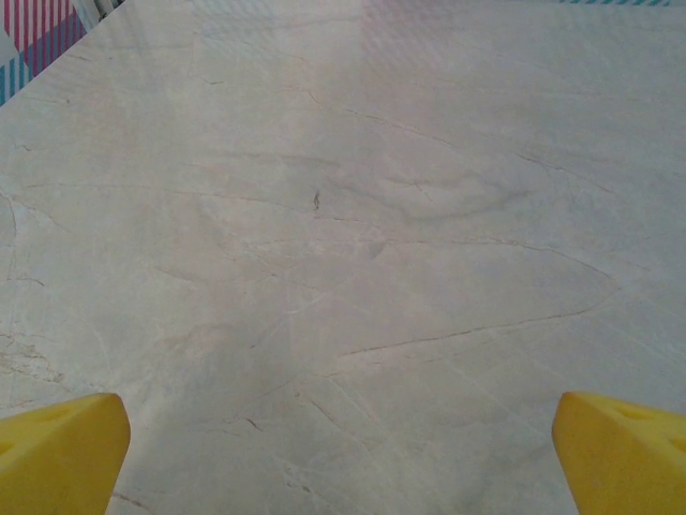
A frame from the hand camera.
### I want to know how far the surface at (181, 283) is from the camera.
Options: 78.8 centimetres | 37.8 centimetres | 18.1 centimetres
18.1 centimetres

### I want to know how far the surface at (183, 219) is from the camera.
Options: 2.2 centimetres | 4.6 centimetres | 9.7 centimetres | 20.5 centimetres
20.5 centimetres

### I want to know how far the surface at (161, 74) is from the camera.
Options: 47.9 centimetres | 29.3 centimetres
29.3 centimetres

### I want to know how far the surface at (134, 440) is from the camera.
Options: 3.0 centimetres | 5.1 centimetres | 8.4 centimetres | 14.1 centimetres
14.1 centimetres

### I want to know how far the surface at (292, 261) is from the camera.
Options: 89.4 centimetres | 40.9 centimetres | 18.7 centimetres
18.7 centimetres

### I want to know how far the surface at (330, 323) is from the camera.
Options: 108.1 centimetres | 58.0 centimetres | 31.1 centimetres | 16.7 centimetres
16.7 centimetres

